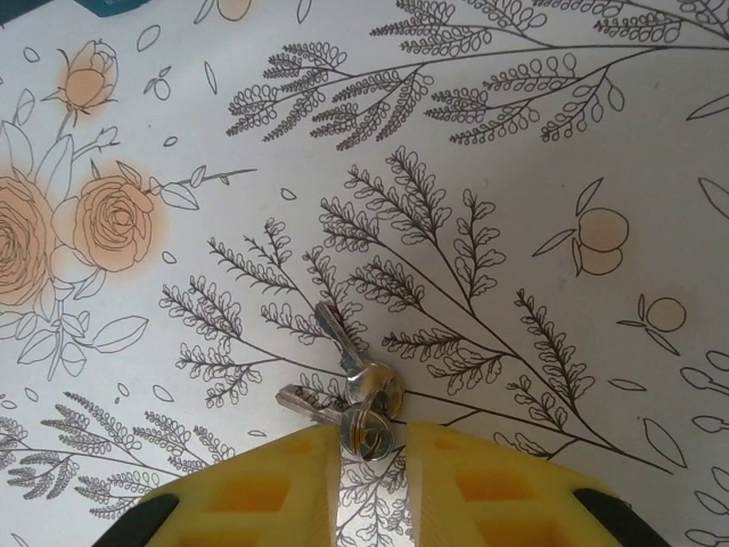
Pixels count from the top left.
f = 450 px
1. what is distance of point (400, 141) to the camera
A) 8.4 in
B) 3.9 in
B
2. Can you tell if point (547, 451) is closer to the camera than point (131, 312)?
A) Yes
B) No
A
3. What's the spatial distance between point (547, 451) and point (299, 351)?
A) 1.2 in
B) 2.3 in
B
